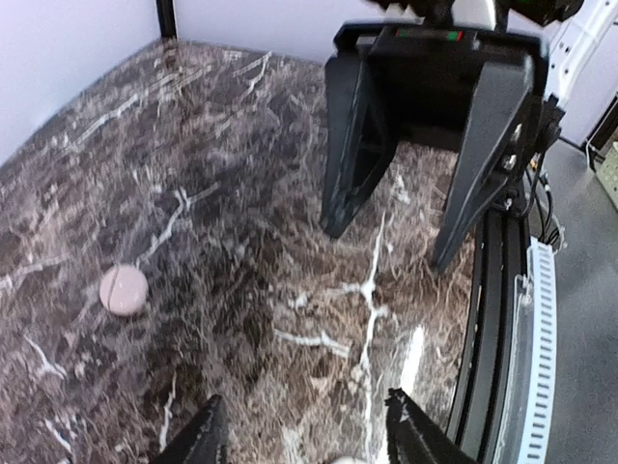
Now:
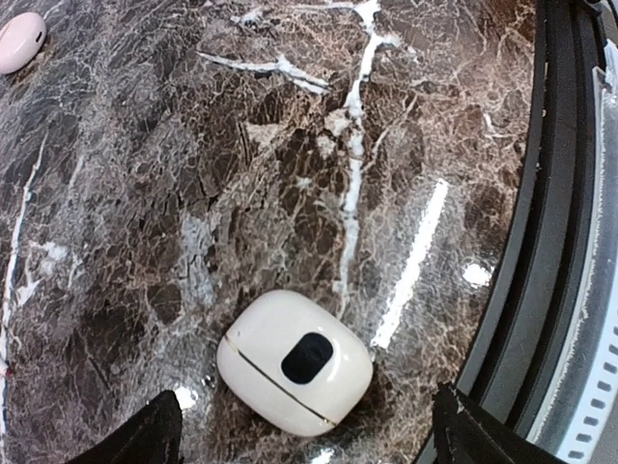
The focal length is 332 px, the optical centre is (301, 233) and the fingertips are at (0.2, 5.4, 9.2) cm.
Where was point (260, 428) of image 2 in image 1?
out of view
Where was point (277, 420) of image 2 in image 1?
out of view
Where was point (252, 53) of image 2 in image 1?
[306, 331]
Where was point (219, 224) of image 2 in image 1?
[303, 432]
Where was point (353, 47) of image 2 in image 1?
[362, 322]
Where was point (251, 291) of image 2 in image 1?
[323, 462]
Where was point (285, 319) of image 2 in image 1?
out of view
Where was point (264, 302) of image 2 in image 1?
out of view
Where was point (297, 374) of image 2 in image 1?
out of view
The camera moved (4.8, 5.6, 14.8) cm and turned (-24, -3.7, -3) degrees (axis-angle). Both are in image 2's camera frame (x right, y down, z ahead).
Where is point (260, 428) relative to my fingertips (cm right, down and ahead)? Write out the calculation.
In image 1: out of view, so can't triangulate
Depth ≈ 12.1 cm
Right of the camera ≈ -1.7 cm
Down from the camera ≈ 8.1 cm
From the fingertips = (right, down, depth) - fingertips = (-1.7, 8.1, 12.1) - (0.2, 5.4, 9.2) = (-1.9, 2.7, 2.9) cm
Between the fingers? no
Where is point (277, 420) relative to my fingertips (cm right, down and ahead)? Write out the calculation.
In image 1: out of view, so can't triangulate
Depth ≈ 10.3 cm
Right of the camera ≈ -0.8 cm
Down from the camera ≈ 6.5 cm
From the fingertips = (right, down, depth) - fingertips = (-0.8, 6.5, 10.3) - (0.2, 5.4, 9.2) = (-1.0, 1.1, 1.1) cm
Between the fingers? maybe
